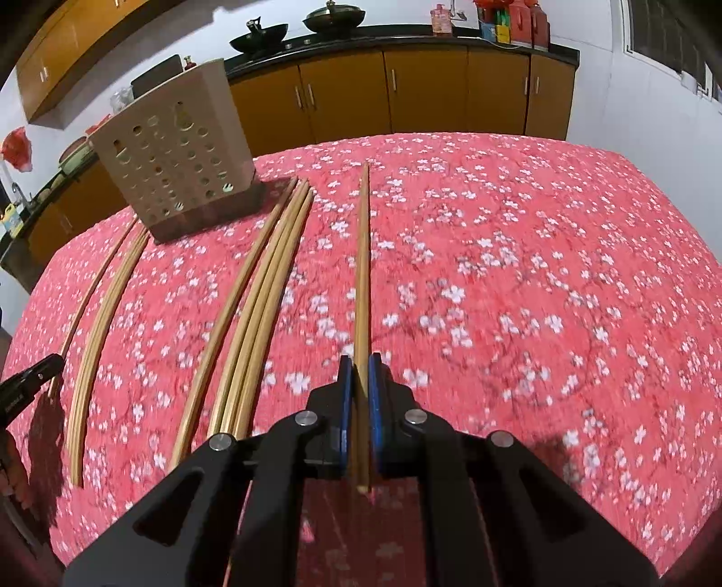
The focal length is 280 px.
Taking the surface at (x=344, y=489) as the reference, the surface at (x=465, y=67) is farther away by 834 mm.
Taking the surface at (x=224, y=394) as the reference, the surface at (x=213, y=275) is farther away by 60 mm.
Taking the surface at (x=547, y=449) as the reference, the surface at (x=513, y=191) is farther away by 123 mm.
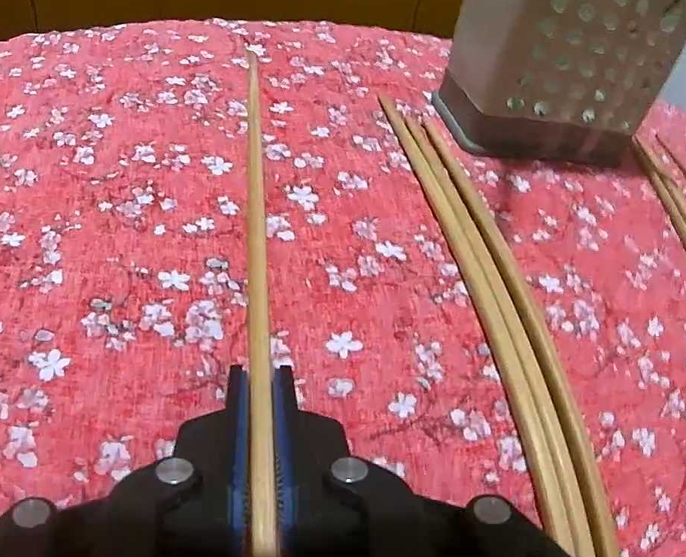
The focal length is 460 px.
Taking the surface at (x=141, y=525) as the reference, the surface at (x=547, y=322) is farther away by 104 mm.
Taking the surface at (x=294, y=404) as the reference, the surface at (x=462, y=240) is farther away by 75 mm.
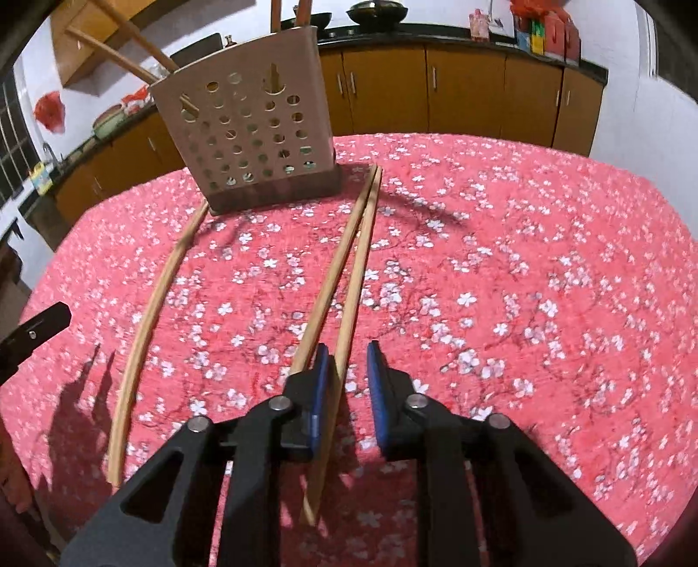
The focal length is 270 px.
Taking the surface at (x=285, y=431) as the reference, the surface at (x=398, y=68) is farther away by 846 mm.
